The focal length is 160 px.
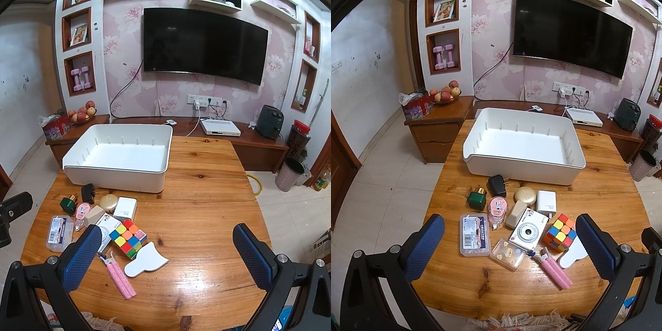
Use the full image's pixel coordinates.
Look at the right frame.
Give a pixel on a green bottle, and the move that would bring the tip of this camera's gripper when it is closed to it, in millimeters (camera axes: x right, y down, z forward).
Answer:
(476, 199), offset (-53, 35, 204)

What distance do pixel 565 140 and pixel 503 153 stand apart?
0.729ft

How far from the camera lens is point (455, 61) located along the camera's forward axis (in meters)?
1.062

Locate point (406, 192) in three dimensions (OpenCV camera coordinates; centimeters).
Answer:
(-76.1, 22.1, 113.9)

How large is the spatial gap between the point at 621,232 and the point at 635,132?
1516mm

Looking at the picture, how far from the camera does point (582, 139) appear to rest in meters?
0.541

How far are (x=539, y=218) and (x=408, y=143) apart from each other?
1.709 m

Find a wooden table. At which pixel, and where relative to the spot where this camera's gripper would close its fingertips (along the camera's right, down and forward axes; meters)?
(597, 194), offset (0.276, 0.041, 0.243)

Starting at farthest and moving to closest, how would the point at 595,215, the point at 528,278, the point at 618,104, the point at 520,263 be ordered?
the point at 618,104 > the point at 595,215 > the point at 520,263 > the point at 528,278

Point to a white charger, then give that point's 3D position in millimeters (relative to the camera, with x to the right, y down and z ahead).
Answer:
(546, 201), at (114, 83, 336)

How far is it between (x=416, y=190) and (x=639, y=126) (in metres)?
2.404

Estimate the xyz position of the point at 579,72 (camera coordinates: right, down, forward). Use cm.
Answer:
(71.9, -84.8, 107.3)

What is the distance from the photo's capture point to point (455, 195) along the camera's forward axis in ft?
1.251

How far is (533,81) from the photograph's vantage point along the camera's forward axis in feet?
3.991

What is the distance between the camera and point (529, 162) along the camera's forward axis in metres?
0.345

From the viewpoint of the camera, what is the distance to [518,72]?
1.168 m

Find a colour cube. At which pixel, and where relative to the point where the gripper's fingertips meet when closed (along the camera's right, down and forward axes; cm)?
(559, 232), offset (10.8, 8.8, 12.9)

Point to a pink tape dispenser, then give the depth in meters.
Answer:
(498, 209), 0.337 meters

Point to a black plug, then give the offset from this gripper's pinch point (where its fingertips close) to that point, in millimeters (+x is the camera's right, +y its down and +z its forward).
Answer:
(497, 185), offset (-7, 9, 243)

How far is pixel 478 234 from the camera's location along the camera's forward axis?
11.14 inches

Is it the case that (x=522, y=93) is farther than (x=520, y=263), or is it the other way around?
(x=522, y=93)

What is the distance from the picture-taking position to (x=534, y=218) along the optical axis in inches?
12.46

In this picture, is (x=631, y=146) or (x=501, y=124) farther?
(x=631, y=146)
